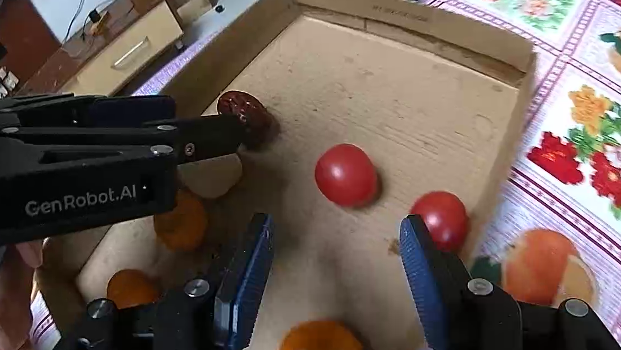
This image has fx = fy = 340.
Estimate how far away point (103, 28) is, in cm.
141.4
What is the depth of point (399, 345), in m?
0.137
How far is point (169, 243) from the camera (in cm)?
16.1
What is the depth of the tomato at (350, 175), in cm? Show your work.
Real span ~ 2.9 cm
Edge pixels: (324, 196), (371, 160)
Span in the image = sqrt((371 - 324)**2 + (196 - 160)**2) = 59 px
Distance = focal length * real span / span in the image = 340 * 2.9 / 59 = 16.7 cm
